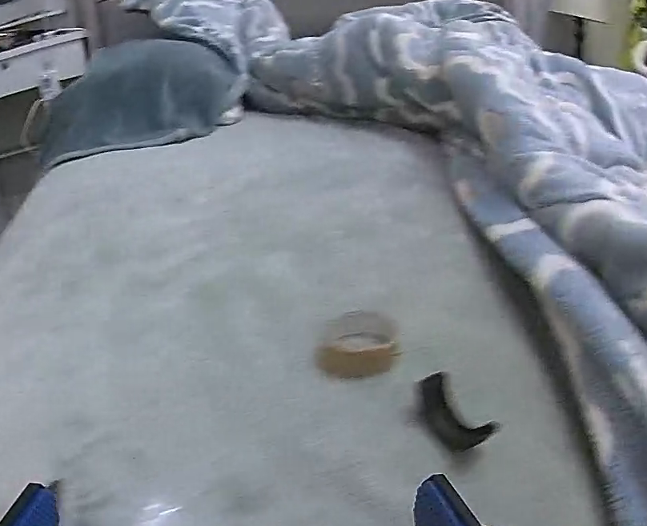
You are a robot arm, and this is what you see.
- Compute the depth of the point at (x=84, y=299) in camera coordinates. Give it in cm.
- Close to 37.6cm.
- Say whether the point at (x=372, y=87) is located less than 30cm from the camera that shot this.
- No.
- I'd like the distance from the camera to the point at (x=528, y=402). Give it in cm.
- About 28.0cm from the camera.
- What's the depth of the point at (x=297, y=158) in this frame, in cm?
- It's about 68.0cm away.
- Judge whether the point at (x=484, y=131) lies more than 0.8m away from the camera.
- No.
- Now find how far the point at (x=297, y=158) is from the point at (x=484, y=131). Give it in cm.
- Just about 27.8cm.
